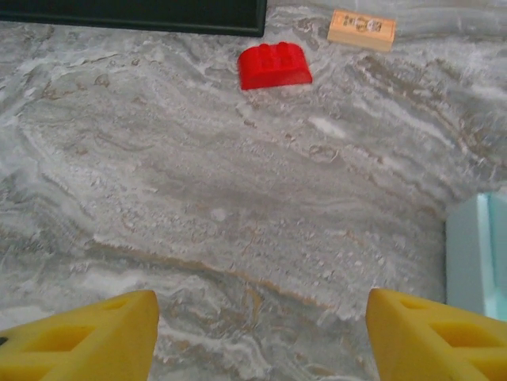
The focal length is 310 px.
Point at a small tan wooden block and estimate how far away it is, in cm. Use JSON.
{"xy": [362, 29], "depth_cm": 28.8}
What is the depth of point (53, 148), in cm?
24.2
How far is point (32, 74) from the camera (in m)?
0.276
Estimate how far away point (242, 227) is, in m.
0.215
